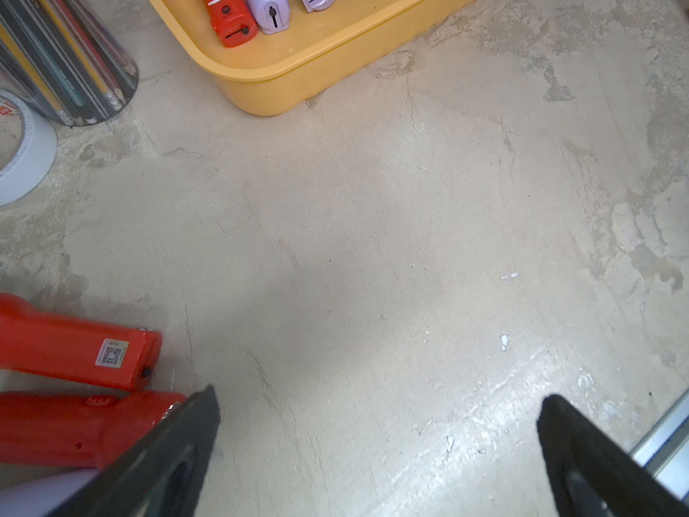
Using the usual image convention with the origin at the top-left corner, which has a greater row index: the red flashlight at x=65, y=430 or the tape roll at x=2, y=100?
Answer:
the red flashlight
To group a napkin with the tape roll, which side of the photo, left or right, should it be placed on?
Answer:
left
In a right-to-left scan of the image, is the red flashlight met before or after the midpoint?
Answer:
after
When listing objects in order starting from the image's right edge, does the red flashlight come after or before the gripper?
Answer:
after
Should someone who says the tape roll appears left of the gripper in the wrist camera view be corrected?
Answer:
no
